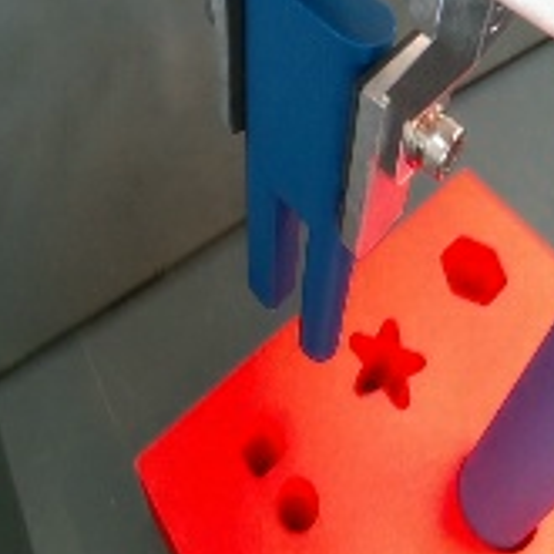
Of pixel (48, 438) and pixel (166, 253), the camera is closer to pixel (48, 438).
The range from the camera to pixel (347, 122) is 4.9 inches.
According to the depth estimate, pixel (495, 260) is 11.6 inches from the camera.
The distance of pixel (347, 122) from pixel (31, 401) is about 9.5 inches.
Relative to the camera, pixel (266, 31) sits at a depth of 5.1 inches.
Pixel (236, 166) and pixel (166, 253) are 2.5 inches apart.
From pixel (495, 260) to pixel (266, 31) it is 8.3 inches.
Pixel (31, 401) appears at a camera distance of 11.5 inches.
